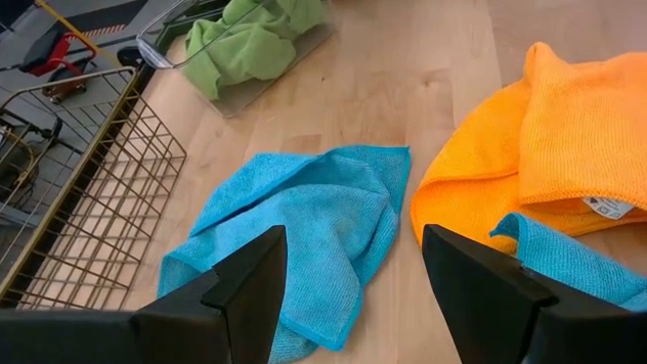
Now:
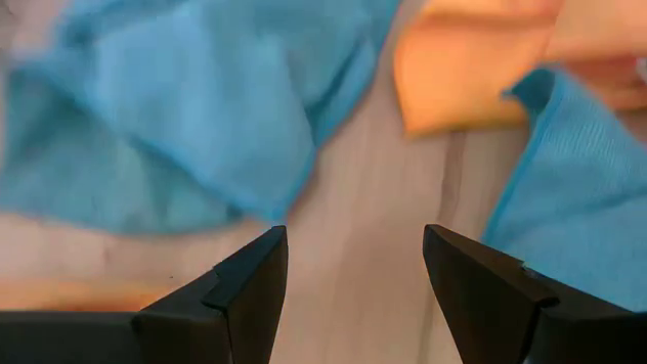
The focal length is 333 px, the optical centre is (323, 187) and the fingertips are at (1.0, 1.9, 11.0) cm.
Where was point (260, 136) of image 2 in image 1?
[321, 283]
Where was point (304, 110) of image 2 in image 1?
[349, 261]
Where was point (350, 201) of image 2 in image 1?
[394, 328]
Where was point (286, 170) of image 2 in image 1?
[342, 307]
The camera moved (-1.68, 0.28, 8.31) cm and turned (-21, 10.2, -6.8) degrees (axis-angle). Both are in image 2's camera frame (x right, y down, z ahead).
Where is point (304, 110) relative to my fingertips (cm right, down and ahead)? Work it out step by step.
In image 1: (349, 261)
Lens distortion: small
Without the rotation = (349, 261) rotated by (21, -10.2, 6.8) degrees = (287, 136)
Shift in y = 136 - 110 = 26 px
Pixels from centre = 136 - 187 = -51 px
Depth = (focal length × move down - pixels from centre × move ahead) / shift = (333 × 0.28 - (-51) × 8.31) / 26 = (93.24 - (-423.81)) / 26 = 517.05 / 26 = 19.9 cm
Right of the camera = (x - centre x) × depth / focal length = (304 - 323) × 19.9 / 333 = -1.1 cm
Down from the camera = (y - centre y) × depth / focal length = (110 - 187) × 19.9 / 333 = -4.6 cm
From the fingertips = (right, down, depth) - fingertips = (-1.1, -4.6, 19.9) - (1.0, 1.9, 11.0) = (-2.1, -6.5, 8.9) cm
Is that point where the fingertips would close? no
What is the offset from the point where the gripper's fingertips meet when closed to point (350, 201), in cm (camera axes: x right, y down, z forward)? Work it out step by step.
In image 1: (394, 328)
Lens distortion: small
Without the rotation = (394, 328) rotated by (21, -10.2, 6.8) degrees = (321, 200)
Shift in x = 321 - 350 = -29 px
Pixels from centre = 321 - 323 = -2 px
Depth = (focal length × move right - pixels from centre × move ahead) / shift = (333 × (-1.68) - (-2) × 8.31) / (-29) = (-559.44 - (-16.62)) / (-29) = -542.82 / (-29) = 18.7 cm
Right of the camera = (x - centre x) × depth / focal length = (350 - 323) × 18.7 / 333 = 1.5 cm
Down from the camera = (y - centre y) × depth / focal length = (201 - 187) × 18.7 / 333 = 0.8 cm
From the fingertips = (right, down, depth) - fingertips = (1.5, 0.8, 18.7) - (1.0, 1.9, 11.0) = (0.5, -1.1, 7.7) cm
Is that point where the fingertips would close? no
